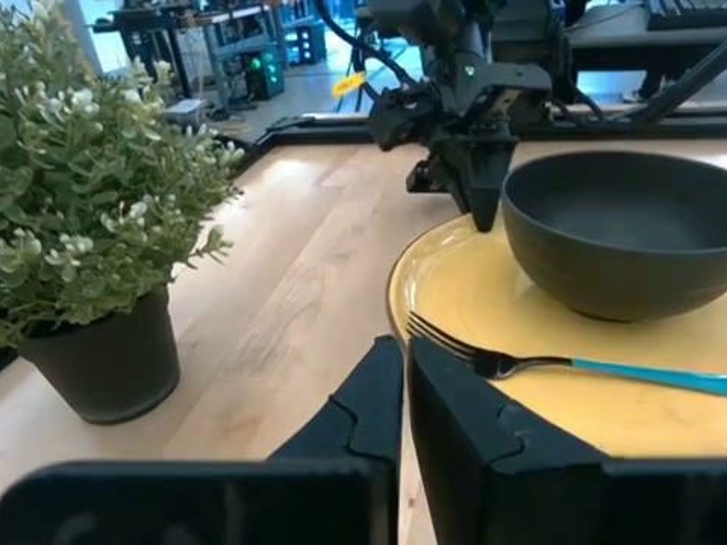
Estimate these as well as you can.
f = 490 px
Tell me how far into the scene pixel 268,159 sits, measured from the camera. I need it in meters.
0.670 meters
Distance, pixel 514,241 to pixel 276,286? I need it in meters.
0.191 meters
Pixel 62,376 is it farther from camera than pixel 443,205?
no
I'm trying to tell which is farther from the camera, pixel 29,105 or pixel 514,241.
pixel 514,241
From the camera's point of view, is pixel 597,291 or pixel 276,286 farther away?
pixel 276,286
